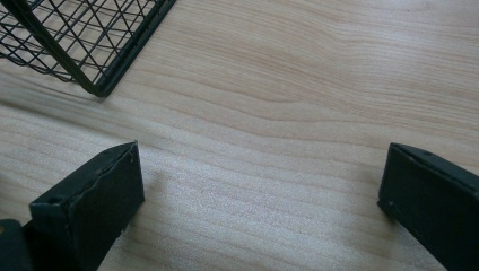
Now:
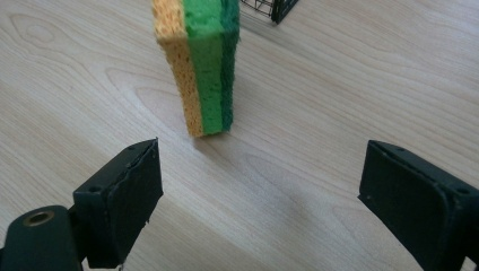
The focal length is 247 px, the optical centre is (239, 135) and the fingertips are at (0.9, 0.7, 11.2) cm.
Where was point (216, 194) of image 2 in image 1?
out of view
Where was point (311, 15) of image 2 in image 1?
[161, 68]
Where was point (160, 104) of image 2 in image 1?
out of view
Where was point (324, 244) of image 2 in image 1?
out of view
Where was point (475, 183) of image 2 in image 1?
out of view
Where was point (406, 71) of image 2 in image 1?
[322, 129]
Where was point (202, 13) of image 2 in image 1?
out of view
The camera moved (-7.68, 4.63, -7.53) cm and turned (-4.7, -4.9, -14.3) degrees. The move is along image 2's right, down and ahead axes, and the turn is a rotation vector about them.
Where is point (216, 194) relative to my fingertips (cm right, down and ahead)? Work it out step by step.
In image 1: out of view, so can't triangulate
Depth by eye ≈ 14.4 cm
Right of the camera = (x - centre x) × depth / focal length = (216 - 239) × 14.4 / 247 = -1.3 cm
Down from the camera = (y - centre y) × depth / focal length = (194 - 135) × 14.4 / 247 = 3.4 cm
Offset = (right, down, depth) - fingertips = (-1.3, 3.4, 14.4) - (0.9, 0.7, 11.2) = (-2.2, 2.7, 3.2) cm
Between the fingers? no
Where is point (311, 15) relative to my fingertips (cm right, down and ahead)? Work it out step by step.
In image 1: (161, 68)
Lens distortion: small
Without the rotation = (161, 68) rotated by (4.7, 4.9, 14.3) degrees = (203, 33)
Shift in x = 203 - 311 = -108 px
Pixels from centre = 203 - 239 = -36 px
Depth = (focal length × move right - pixels from centre × move ahead) / shift = (247 × (-7.68) - (-36) × (-7.53)) / (-108) = (-1896.96 - 271.08) / (-108) = -2168.04 / (-108) = 20.1 cm
Right of the camera = (x - centre x) × depth / focal length = (311 - 239) × 20.1 / 247 = 5.9 cm
Down from the camera = (y - centre y) × depth / focal length = (15 - 135) × 20.1 / 247 = -9.8 cm
Offset = (right, down, depth) - fingertips = (5.9, -9.8, 20.1) - (0.9, 0.7, 11.2) = (5.0, -10.5, 8.9) cm
Between the fingers? no
